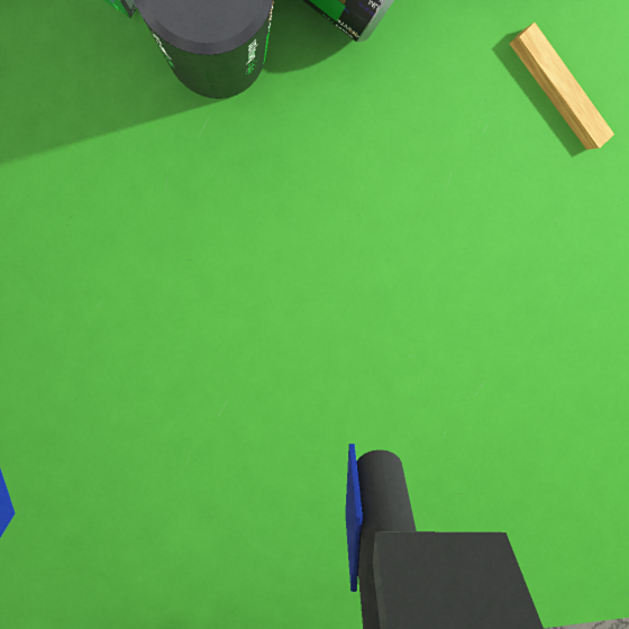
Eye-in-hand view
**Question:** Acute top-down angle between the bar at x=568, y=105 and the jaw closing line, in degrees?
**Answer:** 46

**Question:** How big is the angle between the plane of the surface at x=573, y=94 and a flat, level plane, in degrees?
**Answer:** 0

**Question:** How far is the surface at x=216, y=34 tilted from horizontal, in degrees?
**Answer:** 0

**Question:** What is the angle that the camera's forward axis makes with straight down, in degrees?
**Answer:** 14

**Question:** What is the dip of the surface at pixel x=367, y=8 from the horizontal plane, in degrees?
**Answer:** 50

